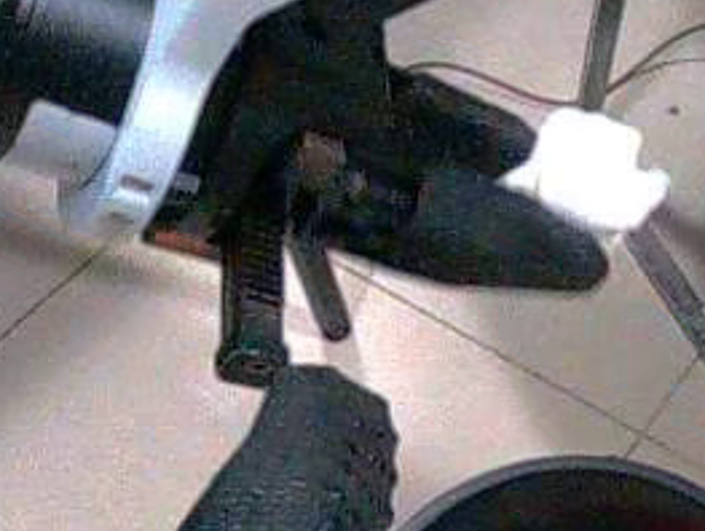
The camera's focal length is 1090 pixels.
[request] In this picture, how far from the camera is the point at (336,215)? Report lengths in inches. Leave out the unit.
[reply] 8.4
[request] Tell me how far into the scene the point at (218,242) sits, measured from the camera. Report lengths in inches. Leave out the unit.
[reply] 8.8
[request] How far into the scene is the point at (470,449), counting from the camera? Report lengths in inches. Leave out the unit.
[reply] 33.4
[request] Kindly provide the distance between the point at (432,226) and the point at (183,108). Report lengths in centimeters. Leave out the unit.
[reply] 5.3
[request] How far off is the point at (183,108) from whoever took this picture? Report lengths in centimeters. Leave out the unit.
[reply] 19.4
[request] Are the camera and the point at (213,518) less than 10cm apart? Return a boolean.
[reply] True
